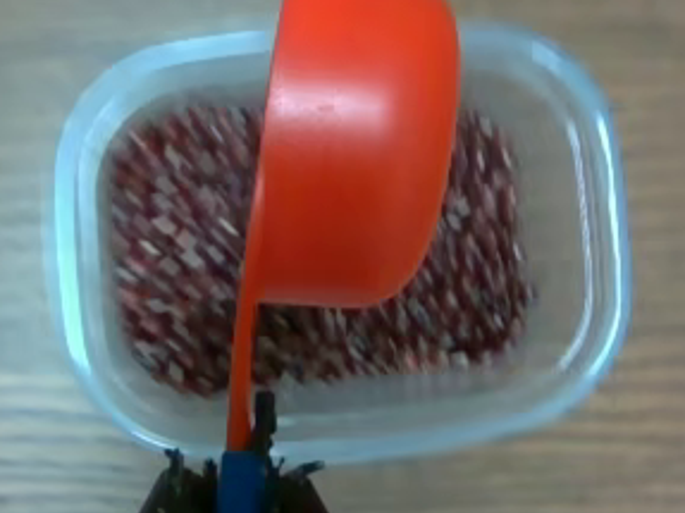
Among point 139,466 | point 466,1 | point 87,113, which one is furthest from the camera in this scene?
point 466,1

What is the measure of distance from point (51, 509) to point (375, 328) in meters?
0.13

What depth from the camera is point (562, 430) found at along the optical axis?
0.30 meters

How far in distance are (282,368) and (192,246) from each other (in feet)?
0.16

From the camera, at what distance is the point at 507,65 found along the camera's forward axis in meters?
0.23

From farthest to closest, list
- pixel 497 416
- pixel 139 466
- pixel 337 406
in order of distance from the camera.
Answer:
pixel 139 466 > pixel 337 406 > pixel 497 416

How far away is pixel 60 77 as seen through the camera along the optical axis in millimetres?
268

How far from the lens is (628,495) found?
30.8 cm

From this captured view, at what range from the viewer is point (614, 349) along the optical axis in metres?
0.23

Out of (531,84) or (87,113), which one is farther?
(531,84)

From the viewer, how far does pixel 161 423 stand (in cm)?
20.7

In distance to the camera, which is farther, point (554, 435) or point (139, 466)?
point (554, 435)

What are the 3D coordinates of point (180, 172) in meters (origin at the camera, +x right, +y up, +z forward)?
(-0.049, 0.025, 0.227)

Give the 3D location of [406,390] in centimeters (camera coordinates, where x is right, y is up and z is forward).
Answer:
(2.0, -4.3, 25.5)

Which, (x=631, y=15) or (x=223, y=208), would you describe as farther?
(x=631, y=15)

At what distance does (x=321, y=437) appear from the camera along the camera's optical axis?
0.21m

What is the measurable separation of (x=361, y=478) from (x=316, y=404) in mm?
55

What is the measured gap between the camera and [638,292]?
30.9 cm

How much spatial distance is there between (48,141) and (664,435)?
25.5cm

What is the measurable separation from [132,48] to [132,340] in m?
0.11

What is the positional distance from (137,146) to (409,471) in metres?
0.15

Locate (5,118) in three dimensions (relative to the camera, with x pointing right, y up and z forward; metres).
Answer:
(-0.120, 0.049, 0.264)

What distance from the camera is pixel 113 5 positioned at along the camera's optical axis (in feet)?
0.89
